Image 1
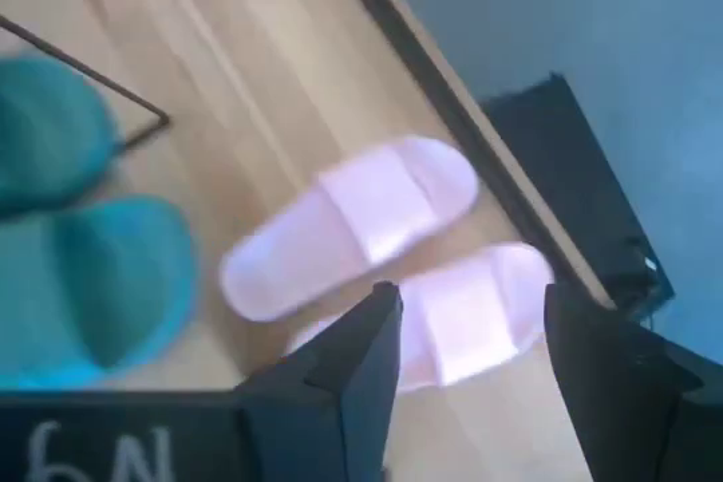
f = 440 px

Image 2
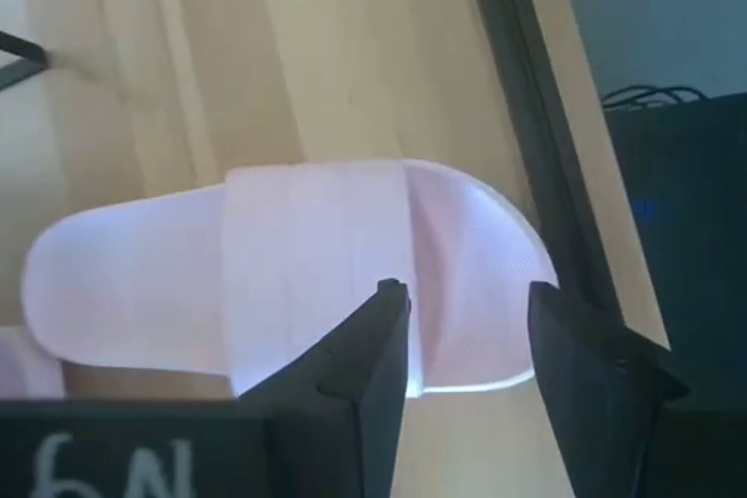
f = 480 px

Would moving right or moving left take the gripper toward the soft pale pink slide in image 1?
right
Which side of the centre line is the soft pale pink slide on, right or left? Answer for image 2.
left
